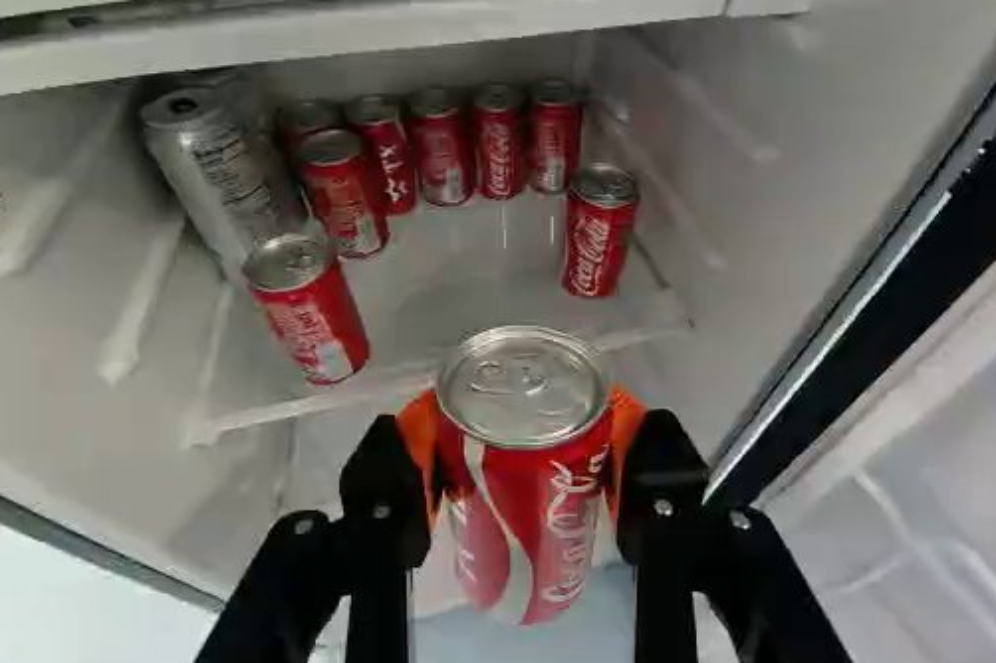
> How wide must the gripper open to fit around the red soda can at (340, 175), in metres? Tell me briefly.
0.061 m, roughly.
> The red soda can at (340, 175) — how long is it, in metres? Answer in a sentence.
It's 0.110 m long.
> closest to cam between the red soda can at (340, 175) and the fridge? Tell me briefly.
Going with the fridge.
> distance from camera to the red drink can at (498, 128), in metres? Answer in a sentence.
The camera is 0.460 m from the red drink can at (498, 128).
